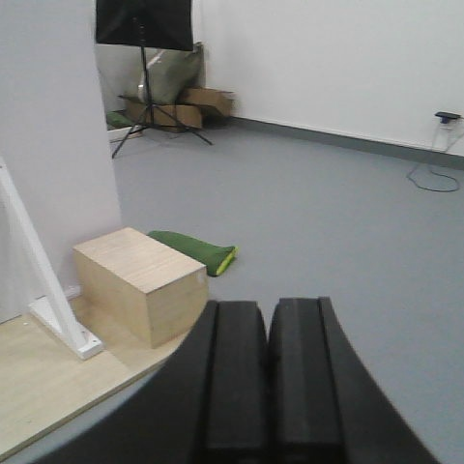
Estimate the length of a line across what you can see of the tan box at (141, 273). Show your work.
True size ≈ 29.6 cm
Edge pixels: (112, 315), (162, 244)
Size in the image = sqrt((162 - 112)^2 + (315 - 244)^2) = 87 px
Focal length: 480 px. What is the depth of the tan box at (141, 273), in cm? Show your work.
Distance from the camera = focal length * true size / size in the image = 480 * 29.6 / 87 = 163.3 cm
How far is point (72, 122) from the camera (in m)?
1.69
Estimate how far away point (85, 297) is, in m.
1.80
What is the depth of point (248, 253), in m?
2.20
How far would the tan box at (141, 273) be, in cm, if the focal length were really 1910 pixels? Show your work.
Distance from the camera = focal length * true size / size in the image = 1910 * 29.6 / 87 = 649.8 cm
